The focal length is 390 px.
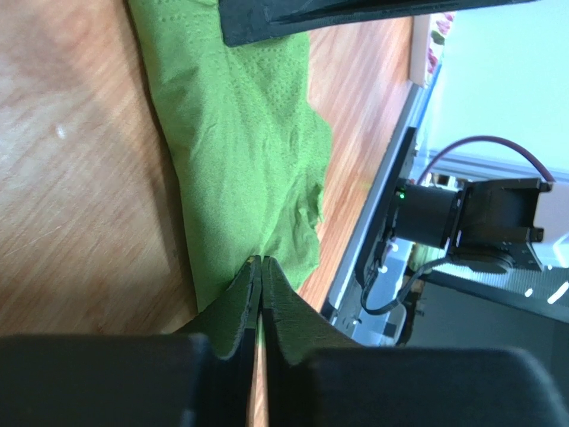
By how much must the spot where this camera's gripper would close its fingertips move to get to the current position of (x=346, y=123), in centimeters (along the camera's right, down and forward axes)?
(4.7, -7.6, 9.2)

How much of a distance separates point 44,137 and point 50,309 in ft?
0.121

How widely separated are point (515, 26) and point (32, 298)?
656 millimetres

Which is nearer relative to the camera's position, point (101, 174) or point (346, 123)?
point (101, 174)

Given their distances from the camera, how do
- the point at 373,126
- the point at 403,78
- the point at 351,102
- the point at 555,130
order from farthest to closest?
the point at 555,130
the point at 403,78
the point at 373,126
the point at 351,102

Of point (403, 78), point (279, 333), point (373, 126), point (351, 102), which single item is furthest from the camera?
point (403, 78)

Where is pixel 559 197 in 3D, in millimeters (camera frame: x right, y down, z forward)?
(234, -14, 340)

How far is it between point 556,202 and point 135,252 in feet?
1.186

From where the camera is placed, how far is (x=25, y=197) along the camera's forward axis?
69 millimetres

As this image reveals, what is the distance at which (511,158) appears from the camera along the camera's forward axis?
0.666 meters

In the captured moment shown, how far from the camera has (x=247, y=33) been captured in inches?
3.84

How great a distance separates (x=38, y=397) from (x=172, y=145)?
0.254 feet

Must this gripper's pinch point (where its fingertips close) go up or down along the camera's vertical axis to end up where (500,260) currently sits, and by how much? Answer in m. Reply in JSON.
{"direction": "down", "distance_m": 0.023}

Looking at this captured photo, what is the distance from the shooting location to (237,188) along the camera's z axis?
120mm

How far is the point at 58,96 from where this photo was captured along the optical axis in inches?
2.75

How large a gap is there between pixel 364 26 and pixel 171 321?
0.196 metres

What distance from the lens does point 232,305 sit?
0.093m

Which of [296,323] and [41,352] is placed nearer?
[41,352]

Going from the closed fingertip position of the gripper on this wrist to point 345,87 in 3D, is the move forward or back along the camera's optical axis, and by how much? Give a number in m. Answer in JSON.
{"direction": "forward", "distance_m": 0.075}

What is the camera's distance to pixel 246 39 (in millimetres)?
99

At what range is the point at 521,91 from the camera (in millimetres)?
614

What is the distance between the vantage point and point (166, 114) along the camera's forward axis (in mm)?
93

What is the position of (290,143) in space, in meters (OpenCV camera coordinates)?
(0.002, -0.028, 0.153)

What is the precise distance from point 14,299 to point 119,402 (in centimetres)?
5.8

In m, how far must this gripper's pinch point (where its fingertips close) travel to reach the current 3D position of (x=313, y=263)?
0.054

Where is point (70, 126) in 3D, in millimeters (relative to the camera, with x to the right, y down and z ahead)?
(-43, -17, 74)

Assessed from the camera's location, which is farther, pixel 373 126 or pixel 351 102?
pixel 373 126
